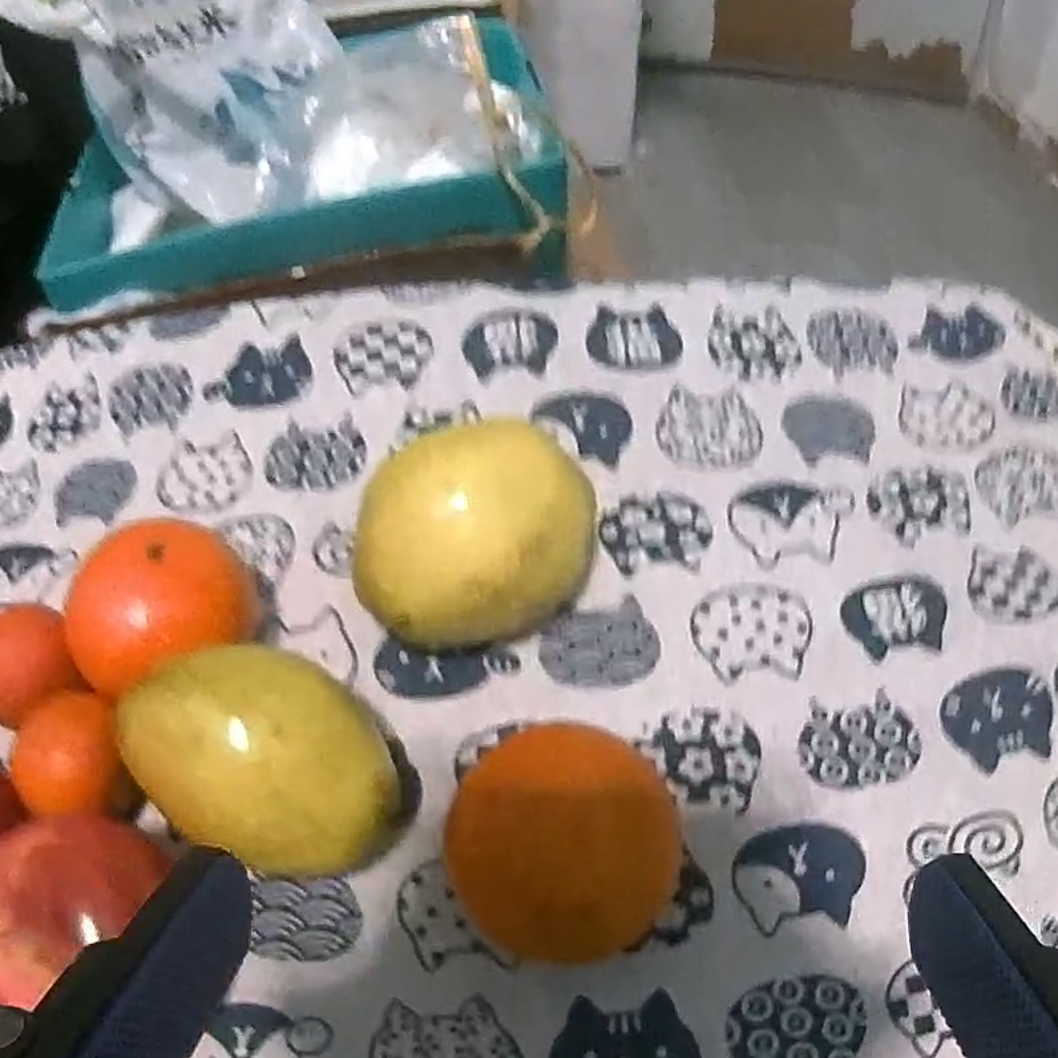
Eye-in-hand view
Measured against the teal box seen at (77, 269), does the yellow fruit seen at (476, 533) sit left or right in the frame? Right.
Seen in the photo, is the teal box seen at (77, 269) positioned left or right of the orange seen at (564, 827)? Left.
In the image, should the teal box seen at (77, 269) move up or down to reach the orange seen at (564, 827)? Down.
Is the orange seen at (564, 827) broader than 20 millimetres? Yes or no? Yes.
Is the yellow fruit seen at (476, 533) thinner than 50 millimetres in width? Yes or no? No.
What is the depth of the teal box seen at (77, 269) relative to the yellow fruit seen at (476, 533), as seen from the camera: farther or closer? Farther.
To get to the teal box seen at (77, 269), which way along the depth axis does the orange seen at (564, 827) move, closer to the camera or farther from it? Farther.
